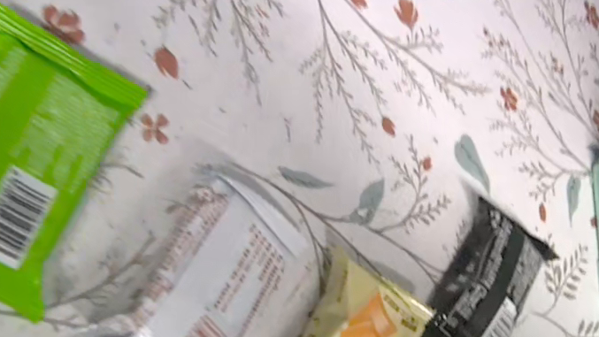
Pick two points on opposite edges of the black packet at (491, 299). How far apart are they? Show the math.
Actual span ~ 3.8 cm
Opposite edges: (443, 276), (518, 312)
Span in the image = sqrt((518 - 443)**2 + (312 - 276)**2) = 83 px
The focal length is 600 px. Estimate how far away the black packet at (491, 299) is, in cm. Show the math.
Depth = focal length * actual span / span in the image = 600 * 3.8 / 83 = 27.5 cm
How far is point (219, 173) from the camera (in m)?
0.22
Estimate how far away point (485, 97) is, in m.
0.34
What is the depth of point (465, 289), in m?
0.28
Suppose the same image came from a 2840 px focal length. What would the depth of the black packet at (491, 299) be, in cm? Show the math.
Depth = focal length * actual span / span in the image = 2840 * 3.8 / 83 = 130.0 cm
